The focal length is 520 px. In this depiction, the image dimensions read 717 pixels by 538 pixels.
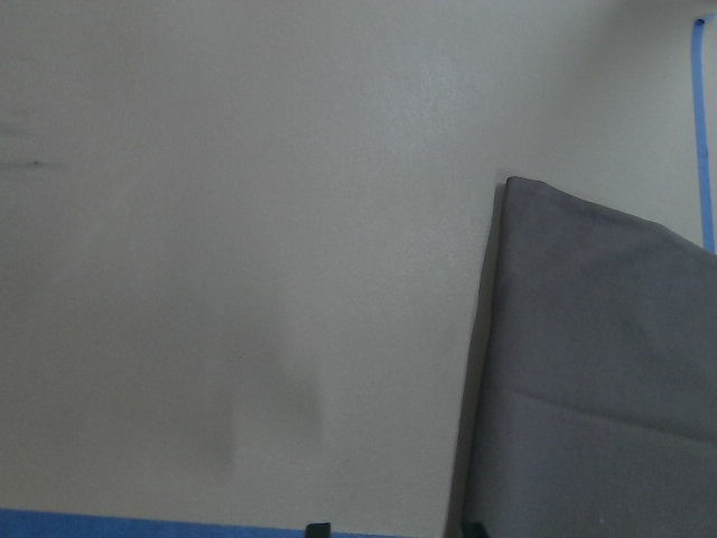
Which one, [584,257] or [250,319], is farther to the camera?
[584,257]

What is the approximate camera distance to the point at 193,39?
225mm

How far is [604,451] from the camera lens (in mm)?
256

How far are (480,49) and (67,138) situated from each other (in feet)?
0.69

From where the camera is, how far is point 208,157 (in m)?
0.22

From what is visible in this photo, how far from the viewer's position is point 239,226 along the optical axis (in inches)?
8.47

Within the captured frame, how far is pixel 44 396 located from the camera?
0.18 metres

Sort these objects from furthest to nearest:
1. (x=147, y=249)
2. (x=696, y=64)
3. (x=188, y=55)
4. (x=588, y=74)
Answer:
1. (x=696, y=64)
2. (x=588, y=74)
3. (x=188, y=55)
4. (x=147, y=249)

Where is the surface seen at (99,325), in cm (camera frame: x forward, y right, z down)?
(18.8, -9.4, 1.9)

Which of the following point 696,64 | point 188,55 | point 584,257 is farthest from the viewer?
point 696,64

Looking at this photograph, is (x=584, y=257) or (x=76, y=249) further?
(x=584, y=257)

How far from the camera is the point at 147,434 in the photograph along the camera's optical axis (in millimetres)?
186

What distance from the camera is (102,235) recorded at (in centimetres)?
19.5

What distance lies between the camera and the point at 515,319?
0.25 m

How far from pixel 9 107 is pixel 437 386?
0.20 metres

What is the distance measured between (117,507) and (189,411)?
1.51 inches

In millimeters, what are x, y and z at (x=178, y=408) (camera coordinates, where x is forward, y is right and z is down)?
(192, -66, 50)

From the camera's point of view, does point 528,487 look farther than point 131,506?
Yes

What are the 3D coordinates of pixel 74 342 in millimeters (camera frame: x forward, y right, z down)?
(184, -101, 25)

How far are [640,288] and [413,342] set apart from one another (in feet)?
0.48

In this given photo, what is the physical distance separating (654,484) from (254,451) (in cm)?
20.4

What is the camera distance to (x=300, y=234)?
224 millimetres

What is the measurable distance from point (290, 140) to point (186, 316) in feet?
0.29
